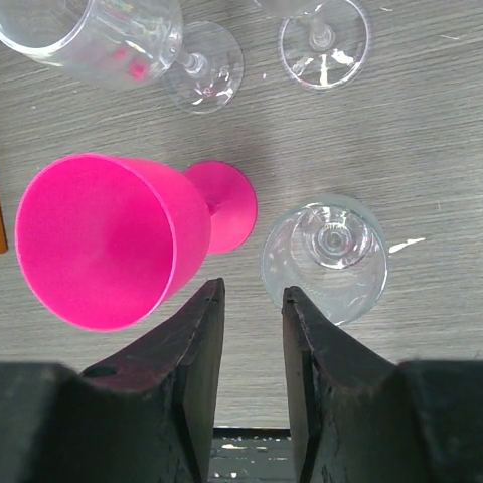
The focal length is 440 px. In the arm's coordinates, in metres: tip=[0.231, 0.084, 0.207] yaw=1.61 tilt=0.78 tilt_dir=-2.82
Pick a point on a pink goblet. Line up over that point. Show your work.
Pink goblet: at (125, 220)
Spot straight below the gripper: (296, 254)
Error right in the picture ≈ -0.108 m
Error up in the picture ≈ 0.014 m
Picture right, in the arm's axes = (cos(yaw), sin(yaw)) = (cos(1.61), sin(1.61)) = (-0.039, 0.999)
Picture up, in the arm's axes = (-sin(yaw), cos(yaw)) = (-0.999, -0.039)
Move = error right × picture right + error up × picture up = -0.108 × (-0.039, 0.999) + 0.014 × (-0.999, -0.039) = (-0.010, -0.108) m
New position = tip + move = (0.231, 0.084) + (-0.010, -0.108) = (0.221, -0.024) m
Length of the move = √((-0.010)² + (-0.108)²) = 0.108 m
Lined up to begin with (within 0.02 m)? 0.108 ≥ 0.02, so no
